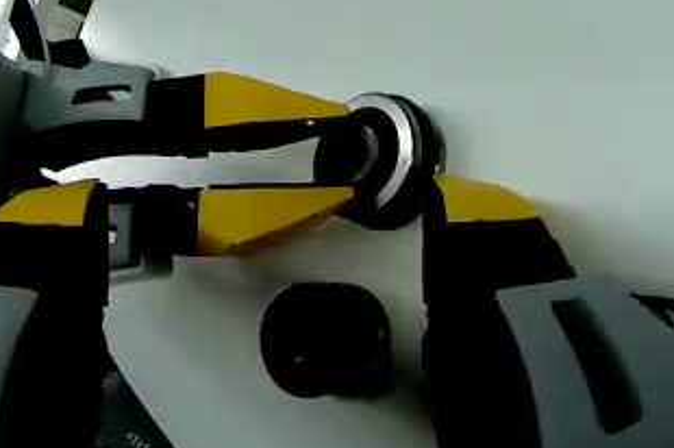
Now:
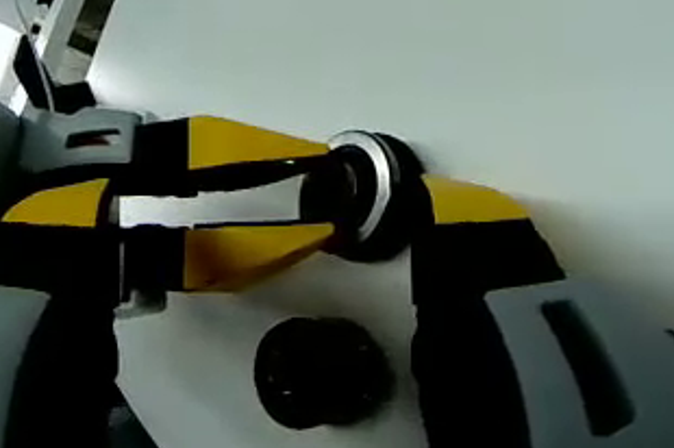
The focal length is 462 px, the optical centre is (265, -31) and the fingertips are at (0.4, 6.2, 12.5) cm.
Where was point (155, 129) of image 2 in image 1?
[168, 85]
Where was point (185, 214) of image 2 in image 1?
[197, 175]
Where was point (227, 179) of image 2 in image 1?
[242, 139]
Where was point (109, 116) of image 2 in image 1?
[120, 71]
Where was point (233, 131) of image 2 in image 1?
[251, 89]
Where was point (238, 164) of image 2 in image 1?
[255, 123]
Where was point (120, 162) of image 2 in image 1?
[131, 119]
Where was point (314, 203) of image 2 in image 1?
[328, 167]
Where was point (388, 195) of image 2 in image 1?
[410, 160]
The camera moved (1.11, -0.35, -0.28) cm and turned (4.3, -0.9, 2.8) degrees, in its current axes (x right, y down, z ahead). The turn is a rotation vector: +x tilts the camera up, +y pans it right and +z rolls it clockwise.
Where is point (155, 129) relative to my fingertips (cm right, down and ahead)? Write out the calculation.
In image 1: (168, 85)
Lens distortion: too large to triangulate
Depth ≈ 15.4 cm
Right of the camera ≈ -3.9 cm
Down from the camera ≈ 5.7 cm
From the fingertips = (right, down, depth) - fingertips = (-3.9, 5.7, 15.4) - (0.4, 6.2, 12.5) = (-4.3, -0.5, 2.9) cm
Between the fingers? no
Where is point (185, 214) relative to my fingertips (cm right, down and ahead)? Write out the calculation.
In image 1: (197, 175)
Lens distortion: too large to triangulate
Depth ≈ 23.8 cm
Right of the camera ≈ -4.6 cm
Down from the camera ≈ 14.2 cm
From the fingertips = (right, down, depth) - fingertips = (-4.6, 14.2, 23.8) - (0.4, 6.2, 12.5) = (-5.0, 8.0, 11.3) cm
Between the fingers? no
